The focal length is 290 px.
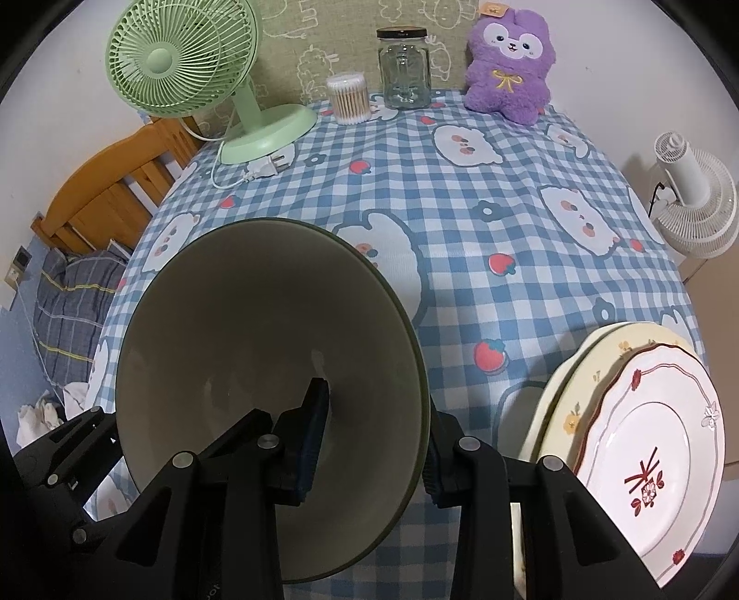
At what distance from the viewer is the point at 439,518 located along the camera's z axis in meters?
0.135

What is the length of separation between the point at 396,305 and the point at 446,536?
15.1cm

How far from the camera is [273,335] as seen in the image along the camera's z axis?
129mm

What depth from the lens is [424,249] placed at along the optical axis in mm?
222

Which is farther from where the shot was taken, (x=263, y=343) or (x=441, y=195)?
(x=441, y=195)

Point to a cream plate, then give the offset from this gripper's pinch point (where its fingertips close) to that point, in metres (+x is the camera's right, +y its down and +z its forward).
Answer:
(578, 383), offset (0.112, -0.001, -0.010)

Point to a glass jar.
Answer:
[404,69]

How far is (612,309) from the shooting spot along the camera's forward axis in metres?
0.169

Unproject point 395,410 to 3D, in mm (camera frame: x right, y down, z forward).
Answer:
(8, 28, 82)

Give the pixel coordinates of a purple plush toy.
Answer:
(508, 60)

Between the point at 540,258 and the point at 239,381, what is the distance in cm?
23.3

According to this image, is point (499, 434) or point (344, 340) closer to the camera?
point (344, 340)

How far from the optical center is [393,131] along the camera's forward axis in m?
0.310

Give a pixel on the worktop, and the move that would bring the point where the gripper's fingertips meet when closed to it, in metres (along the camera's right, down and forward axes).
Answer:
(462, 208), offset (0.086, -0.137, 0.109)

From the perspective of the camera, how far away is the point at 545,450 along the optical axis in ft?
0.357

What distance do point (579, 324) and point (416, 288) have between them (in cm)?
13.1

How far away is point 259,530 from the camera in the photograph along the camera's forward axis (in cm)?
4.5

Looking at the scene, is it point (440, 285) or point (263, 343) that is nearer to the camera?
point (263, 343)

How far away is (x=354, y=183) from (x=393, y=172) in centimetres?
4.3

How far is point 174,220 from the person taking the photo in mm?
306

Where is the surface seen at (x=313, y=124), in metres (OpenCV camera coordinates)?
(-0.083, -0.299, 0.363)

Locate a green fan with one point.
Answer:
(185, 60)
